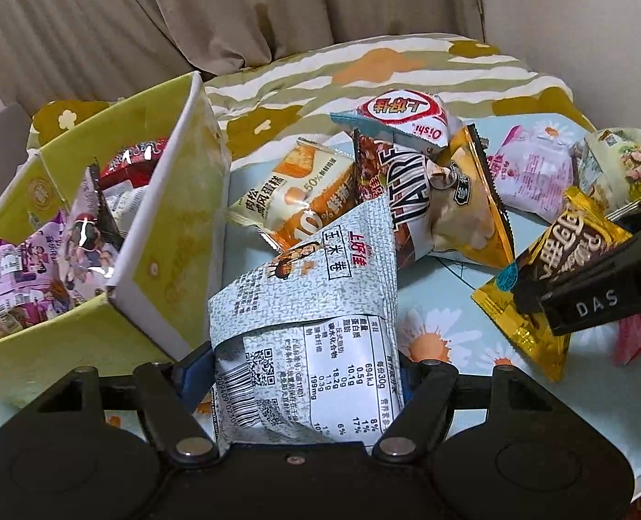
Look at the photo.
which farther the grey-white corn-roll packet at (x=311, y=318) or the red packet at (x=140, y=161):
the red packet
the surface at (x=204, y=191) compared to the surface at (x=514, y=327), nearer:
the surface at (x=514, y=327)
camera-to-surface at (x=509, y=161) distance:
257 mm
deeper object, the surface at (x=564, y=122) vs the surface at (x=568, y=202):
the surface at (x=564, y=122)
the surface at (x=437, y=322) depth estimate:
217 mm
the surface at (x=191, y=319) distance to camera:
192 mm
straight-line distance the grey-white corn-roll packet at (x=311, y=318) to the red packet at (x=140, y=161):
244 mm
